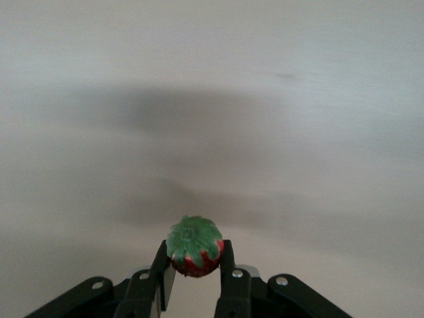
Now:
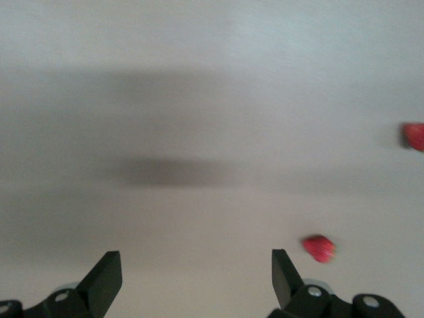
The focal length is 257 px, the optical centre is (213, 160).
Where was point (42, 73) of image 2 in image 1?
[47, 169]
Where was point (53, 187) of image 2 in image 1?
[44, 292]
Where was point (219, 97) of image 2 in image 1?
[252, 216]
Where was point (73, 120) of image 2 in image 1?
[75, 222]
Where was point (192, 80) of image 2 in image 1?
[220, 193]
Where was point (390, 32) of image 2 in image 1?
out of view
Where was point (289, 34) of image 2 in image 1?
[347, 151]
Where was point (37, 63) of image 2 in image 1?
[43, 159]
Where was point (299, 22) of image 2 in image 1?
[362, 139]
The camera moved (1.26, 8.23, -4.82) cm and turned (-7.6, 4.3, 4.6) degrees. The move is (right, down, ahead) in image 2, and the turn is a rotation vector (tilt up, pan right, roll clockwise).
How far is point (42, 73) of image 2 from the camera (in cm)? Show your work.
Match in image 1: (47, 169)
Lens distortion: small
Without the rotation = (47, 169) rotated by (7.6, -4.3, -4.6) degrees = (18, 149)
Parallax in y = 149 - 73 = 76 px
Pixels from centre = 149 - 160 = -11 px
Depth = (focal length × move down - pixels from centre × move ahead) / parallax = (257 × 8.23 - (-11) × (-4.82)) / 76 = (2115.11 - 53.02) / 76 = 2062.09 / 76 = 27.1 cm
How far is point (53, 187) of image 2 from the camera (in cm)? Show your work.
Match in image 1: (44, 292)
Lens distortion: small
Without the rotation = (44, 292) rotated by (7.6, -4.3, -4.6) degrees = (36, 270)
Parallax in y = 270 - 187 = 83 px
Pixels from centre = 270 - 160 = 110 px
Depth = (focal length × move down - pixels from centre × move ahead) / parallax = (257 × 8.23 - 110 × (-4.82)) / 83 = (2115.11 - (-530.2)) / 83 = 2645.31 / 83 = 31.9 cm
